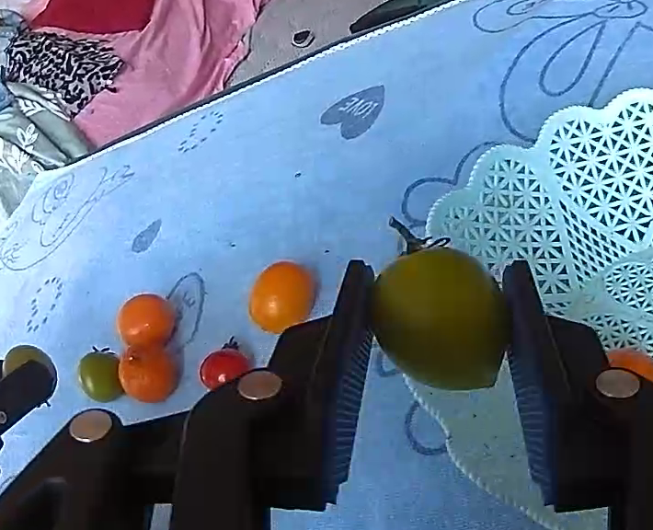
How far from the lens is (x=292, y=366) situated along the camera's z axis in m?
0.10

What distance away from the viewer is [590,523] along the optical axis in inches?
5.36

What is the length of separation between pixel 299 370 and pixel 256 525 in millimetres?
33

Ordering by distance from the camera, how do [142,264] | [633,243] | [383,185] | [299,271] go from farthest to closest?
[142,264] > [383,185] > [299,271] > [633,243]

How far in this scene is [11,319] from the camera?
1.670 ft

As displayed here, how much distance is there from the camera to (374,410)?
273 mm

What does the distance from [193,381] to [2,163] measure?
3.294ft

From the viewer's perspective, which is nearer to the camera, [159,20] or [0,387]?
[0,387]

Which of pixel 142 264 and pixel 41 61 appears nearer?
pixel 142 264

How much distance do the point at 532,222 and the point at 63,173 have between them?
0.65 meters

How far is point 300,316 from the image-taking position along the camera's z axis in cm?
32.6

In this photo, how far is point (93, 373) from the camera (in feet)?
1.16

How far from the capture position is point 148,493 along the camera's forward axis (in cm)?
7.9

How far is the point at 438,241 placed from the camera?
0.24 meters

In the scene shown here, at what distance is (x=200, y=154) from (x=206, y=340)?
254 millimetres

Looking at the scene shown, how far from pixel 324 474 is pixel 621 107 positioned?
0.791 feet

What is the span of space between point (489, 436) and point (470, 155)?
0.22 m

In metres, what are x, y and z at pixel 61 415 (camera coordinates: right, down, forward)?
(-0.199, 0.120, 0.382)

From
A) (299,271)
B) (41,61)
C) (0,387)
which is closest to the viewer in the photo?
(0,387)

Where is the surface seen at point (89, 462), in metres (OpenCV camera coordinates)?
(-0.035, 0.030, 0.074)

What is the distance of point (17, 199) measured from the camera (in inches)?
42.20

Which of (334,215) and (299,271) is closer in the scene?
(299,271)

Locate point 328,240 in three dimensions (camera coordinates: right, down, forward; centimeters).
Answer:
(0.2, -1.6, 37.5)
